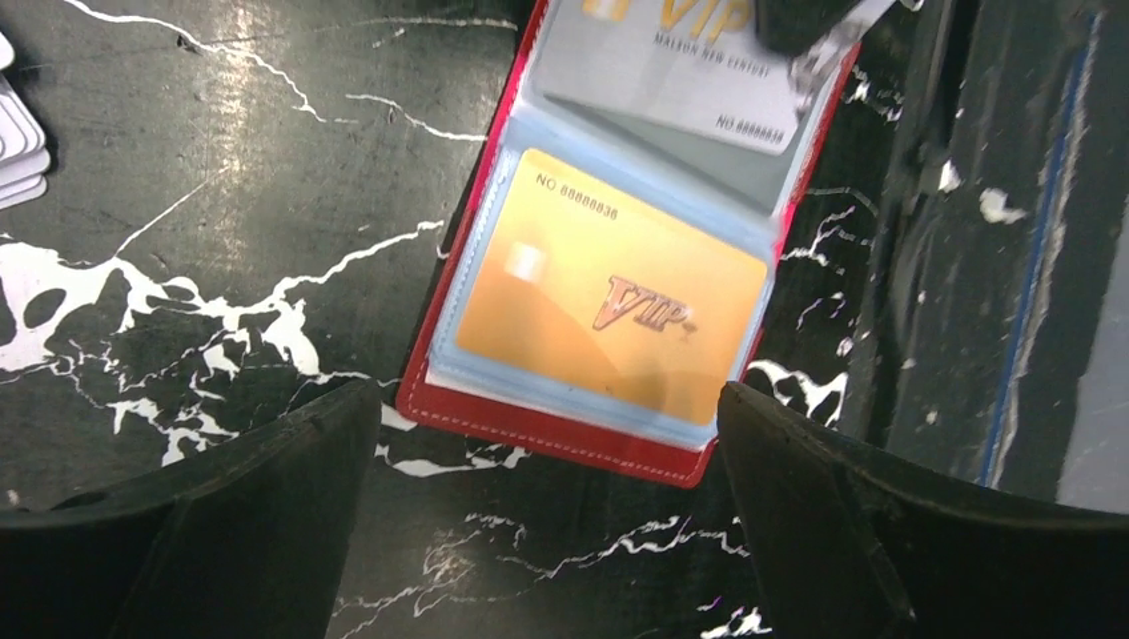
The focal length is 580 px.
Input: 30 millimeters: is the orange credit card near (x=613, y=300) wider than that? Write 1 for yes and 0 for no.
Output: 1
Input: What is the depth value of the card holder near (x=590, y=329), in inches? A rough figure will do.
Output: 6 inches.
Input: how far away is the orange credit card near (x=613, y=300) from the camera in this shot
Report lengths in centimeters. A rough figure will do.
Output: 16 centimeters.
